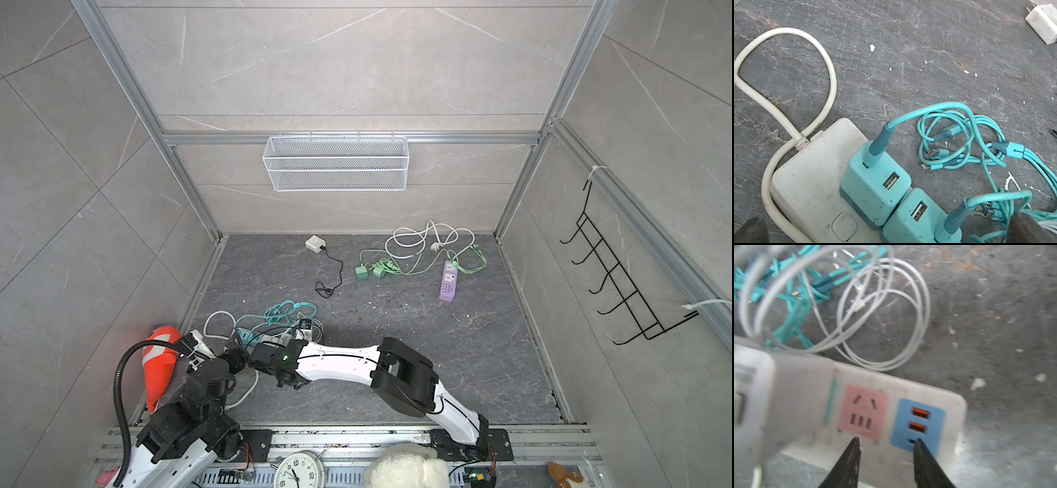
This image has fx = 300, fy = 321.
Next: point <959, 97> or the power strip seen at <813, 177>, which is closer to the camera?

power strip seen at <813, 177>

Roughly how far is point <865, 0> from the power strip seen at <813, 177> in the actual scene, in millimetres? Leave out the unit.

251

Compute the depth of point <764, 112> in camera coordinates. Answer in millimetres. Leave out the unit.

276

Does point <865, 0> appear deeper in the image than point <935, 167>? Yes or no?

Yes

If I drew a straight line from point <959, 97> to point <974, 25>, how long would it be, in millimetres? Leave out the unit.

146

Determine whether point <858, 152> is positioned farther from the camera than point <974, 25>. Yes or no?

No

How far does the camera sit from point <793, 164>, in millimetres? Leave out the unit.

236

